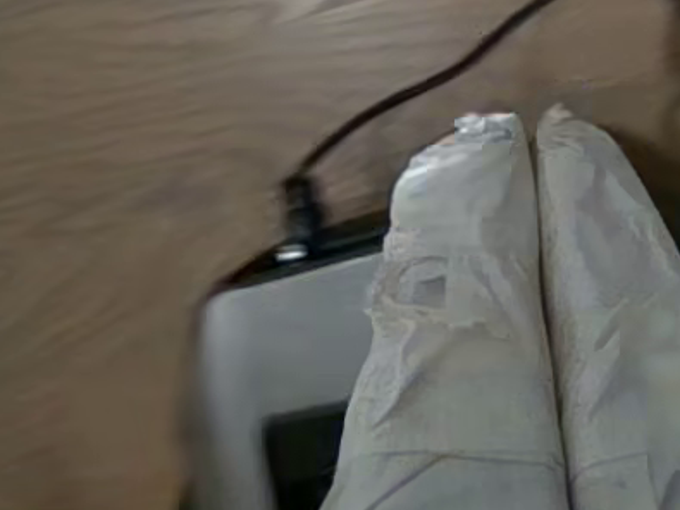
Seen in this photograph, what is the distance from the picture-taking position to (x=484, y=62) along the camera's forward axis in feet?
2.809

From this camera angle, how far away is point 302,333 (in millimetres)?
706

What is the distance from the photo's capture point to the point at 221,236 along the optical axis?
3.357 feet

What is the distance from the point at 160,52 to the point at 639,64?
16.30 inches

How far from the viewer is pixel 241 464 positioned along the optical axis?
775mm

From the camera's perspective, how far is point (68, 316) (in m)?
1.143

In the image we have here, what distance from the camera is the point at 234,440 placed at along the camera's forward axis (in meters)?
0.770

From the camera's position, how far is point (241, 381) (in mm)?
746

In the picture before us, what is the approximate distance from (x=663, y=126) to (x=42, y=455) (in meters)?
0.770

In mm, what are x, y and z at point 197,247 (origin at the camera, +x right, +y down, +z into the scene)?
(-129, -8, 1041)

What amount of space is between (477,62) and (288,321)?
279 millimetres

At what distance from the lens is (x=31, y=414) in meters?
1.222

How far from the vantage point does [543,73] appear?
2.750ft

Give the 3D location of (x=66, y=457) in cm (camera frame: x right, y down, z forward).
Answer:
(-28.9, 21.5, 122.5)

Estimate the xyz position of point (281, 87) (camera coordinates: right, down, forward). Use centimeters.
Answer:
(-4.7, -14.1, 93.9)

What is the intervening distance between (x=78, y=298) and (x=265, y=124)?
0.301 metres
